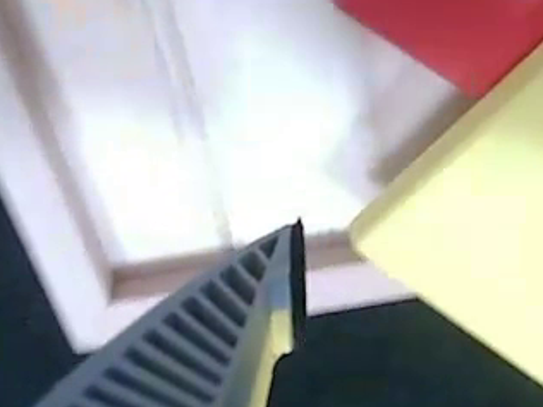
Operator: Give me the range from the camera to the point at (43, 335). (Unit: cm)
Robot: Approximately 17.1 cm.
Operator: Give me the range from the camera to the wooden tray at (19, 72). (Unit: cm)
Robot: Approximately 13.4 cm.
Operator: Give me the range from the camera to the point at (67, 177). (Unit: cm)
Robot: Approximately 14.6 cm.
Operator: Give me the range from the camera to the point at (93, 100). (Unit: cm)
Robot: Approximately 13.8 cm.
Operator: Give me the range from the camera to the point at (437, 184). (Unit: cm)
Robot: Approximately 12.3 cm.
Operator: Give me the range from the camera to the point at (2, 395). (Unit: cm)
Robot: Approximately 18.1 cm.
